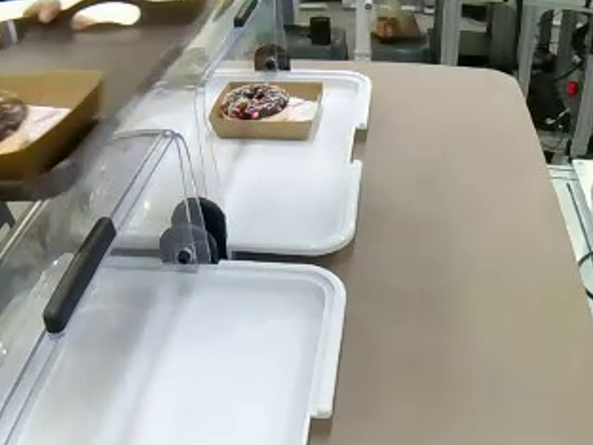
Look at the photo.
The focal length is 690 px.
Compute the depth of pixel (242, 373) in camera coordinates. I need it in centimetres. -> about 57.1 cm
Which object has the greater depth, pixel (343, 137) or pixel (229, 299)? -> pixel (343, 137)
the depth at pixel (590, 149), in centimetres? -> about 261.8 cm
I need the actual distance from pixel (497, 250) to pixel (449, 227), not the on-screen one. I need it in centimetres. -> about 6.2 cm
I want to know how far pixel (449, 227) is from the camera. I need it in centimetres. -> about 75.0 cm
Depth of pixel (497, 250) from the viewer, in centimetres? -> about 71.4 cm
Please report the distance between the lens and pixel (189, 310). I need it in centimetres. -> about 63.9 cm
